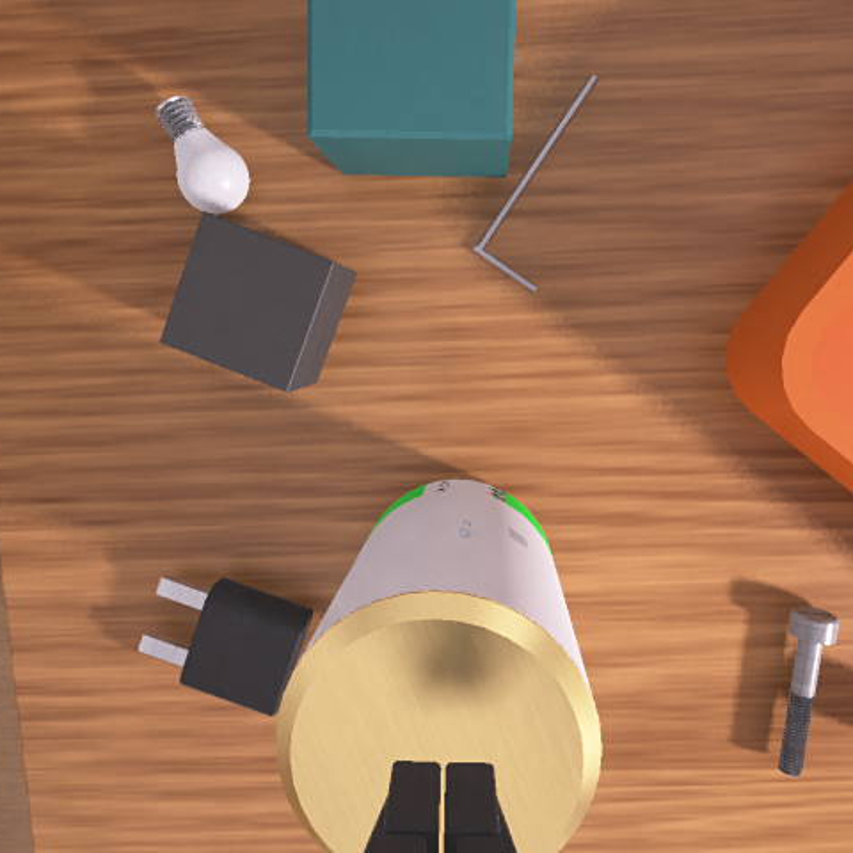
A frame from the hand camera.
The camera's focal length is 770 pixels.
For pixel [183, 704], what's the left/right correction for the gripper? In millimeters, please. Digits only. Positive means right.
-98
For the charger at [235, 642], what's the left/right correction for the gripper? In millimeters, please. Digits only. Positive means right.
-72
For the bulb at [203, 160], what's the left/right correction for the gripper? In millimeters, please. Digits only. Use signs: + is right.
-75
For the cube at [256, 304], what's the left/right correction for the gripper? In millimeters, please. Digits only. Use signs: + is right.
-55
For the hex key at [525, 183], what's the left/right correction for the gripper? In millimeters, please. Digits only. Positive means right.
+25
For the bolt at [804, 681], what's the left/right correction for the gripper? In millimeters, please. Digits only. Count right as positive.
+121
